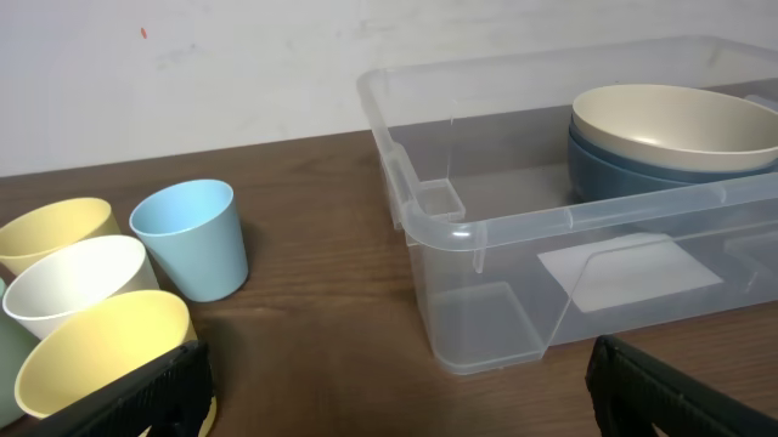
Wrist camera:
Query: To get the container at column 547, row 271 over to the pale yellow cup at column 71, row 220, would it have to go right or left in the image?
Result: Left
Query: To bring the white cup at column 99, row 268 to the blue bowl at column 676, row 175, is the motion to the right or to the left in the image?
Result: Right
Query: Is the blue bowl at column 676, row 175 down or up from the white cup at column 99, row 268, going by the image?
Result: Up
